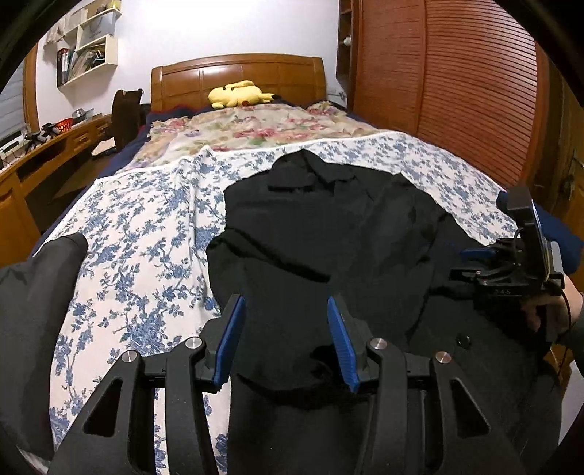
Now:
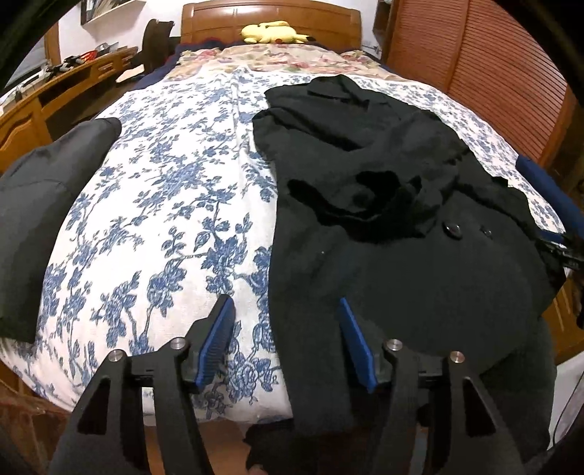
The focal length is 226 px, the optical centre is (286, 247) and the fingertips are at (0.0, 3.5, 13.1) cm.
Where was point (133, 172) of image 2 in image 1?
[102, 315]
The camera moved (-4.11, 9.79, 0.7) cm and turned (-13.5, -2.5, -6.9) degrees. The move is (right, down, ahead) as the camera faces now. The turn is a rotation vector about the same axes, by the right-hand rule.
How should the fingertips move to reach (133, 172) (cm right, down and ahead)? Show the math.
Same point in image 1: (102, 315)
Lens distortion: too large to triangulate
Depth by eye ~ 21.4 cm
Right of the camera ~ -18.2 cm
Down from the camera ~ -9.0 cm
From the fingertips = (right, down, depth) - fingertips = (-18.2, -9.0, 21.4) - (0.0, 3.5, 13.1) = (-18.2, -12.5, 8.3) cm
If I closed now, would that point be between the fingertips? no
